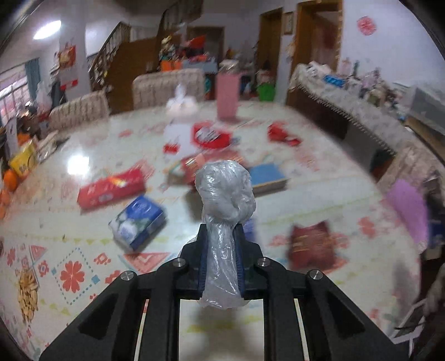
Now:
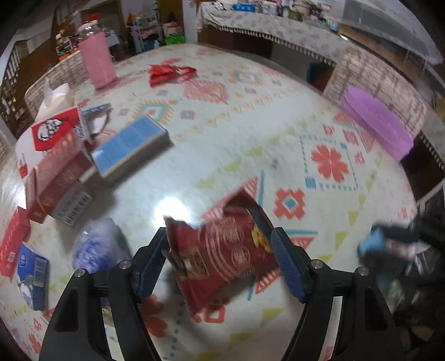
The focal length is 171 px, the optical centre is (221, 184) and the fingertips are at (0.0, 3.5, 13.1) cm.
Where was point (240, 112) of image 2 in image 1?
[325, 182]
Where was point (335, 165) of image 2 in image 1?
[372, 230]
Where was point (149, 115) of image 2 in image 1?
[273, 163]
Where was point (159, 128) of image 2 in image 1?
[284, 175]
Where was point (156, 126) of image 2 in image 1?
[282, 173]
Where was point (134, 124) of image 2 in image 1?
[266, 165]
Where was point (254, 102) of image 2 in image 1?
[334, 178]
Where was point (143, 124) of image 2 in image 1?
[273, 168]
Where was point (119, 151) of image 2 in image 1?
[258, 178]
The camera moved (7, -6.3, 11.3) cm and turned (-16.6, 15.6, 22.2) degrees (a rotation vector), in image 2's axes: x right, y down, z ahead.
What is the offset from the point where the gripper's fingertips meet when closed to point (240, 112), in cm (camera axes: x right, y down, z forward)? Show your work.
In image 1: (325, 182)
Lens distortion: too large to triangulate
Estimated depth ≈ 21.2 cm
Right of the camera ≈ 2.5 cm
Down from the camera ≈ -9.6 cm
From the fingertips = (right, down, depth) - fingertips = (2.5, -9.6, 21.2) - (0.0, 3.5, 13.1) = (2.5, -13.1, 8.1) cm
Between the fingers? no
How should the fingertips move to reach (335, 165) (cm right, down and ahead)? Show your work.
In image 1: (372, 230)
Lens distortion: too large to triangulate
Estimated depth ≈ 17.0 cm
Right of the camera ≈ 13.5 cm
Down from the camera ≈ -2.3 cm
From the fingertips = (right, down, depth) - fingertips = (13.5, -2.3, 17.0) - (0.0, 3.5, 13.1) = (13.5, -5.8, 3.9) cm
Between the fingers? no
